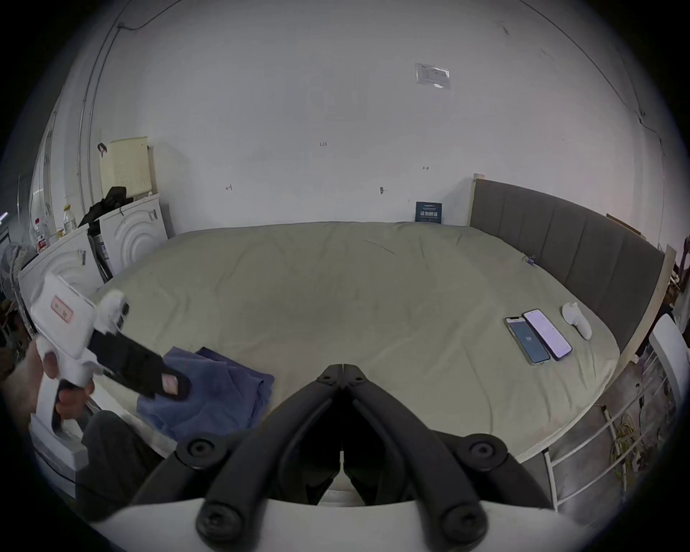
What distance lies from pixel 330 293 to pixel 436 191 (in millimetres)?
1036

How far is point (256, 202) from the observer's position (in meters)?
1.172

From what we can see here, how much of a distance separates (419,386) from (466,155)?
1.336 meters

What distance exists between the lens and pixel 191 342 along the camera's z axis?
33.7 centimetres

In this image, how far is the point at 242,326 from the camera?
38.9cm

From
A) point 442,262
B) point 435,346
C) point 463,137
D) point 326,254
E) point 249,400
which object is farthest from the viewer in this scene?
point 463,137

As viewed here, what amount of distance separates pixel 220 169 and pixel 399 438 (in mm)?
1506

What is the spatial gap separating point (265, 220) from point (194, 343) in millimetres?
1042

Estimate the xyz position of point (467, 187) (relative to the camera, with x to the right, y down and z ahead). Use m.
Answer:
(0.788, -0.573, 1.086)

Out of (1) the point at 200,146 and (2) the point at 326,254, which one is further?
(1) the point at 200,146

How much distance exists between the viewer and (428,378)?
0.287 m

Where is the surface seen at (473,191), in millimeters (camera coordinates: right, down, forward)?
(793, -525, 1037)

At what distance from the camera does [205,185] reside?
109.9 cm

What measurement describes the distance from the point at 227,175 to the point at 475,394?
1527 mm

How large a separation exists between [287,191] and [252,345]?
3.403 ft

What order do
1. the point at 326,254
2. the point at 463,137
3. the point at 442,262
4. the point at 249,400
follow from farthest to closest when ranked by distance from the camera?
the point at 463,137, the point at 326,254, the point at 442,262, the point at 249,400

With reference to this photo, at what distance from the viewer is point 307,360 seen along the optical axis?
1.072 feet

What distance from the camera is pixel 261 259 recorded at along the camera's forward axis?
68.2cm

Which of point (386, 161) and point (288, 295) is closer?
point (288, 295)

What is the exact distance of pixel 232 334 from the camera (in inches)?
14.53

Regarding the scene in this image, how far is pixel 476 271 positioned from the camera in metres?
0.567

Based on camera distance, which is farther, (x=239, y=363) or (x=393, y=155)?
(x=393, y=155)

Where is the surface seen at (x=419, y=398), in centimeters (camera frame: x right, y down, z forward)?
(11.3, 18.3, 26.0)
